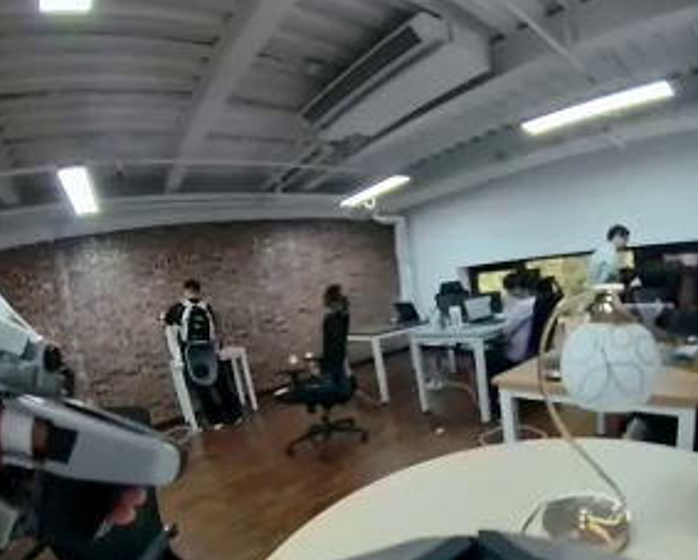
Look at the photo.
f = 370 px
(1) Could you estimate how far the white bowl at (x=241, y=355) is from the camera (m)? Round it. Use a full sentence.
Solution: No white bowl in view, so I can't say.
(2) Which of the lamp at (x=612, y=361) and the point at (x=363, y=363) is at the front, depth-wise? Use a full sentence.
Solution: Comparing the lamp at (x=612, y=361) and the point at (x=363, y=363), the smaller distance from the camera belongs to the lamp at (x=612, y=361).
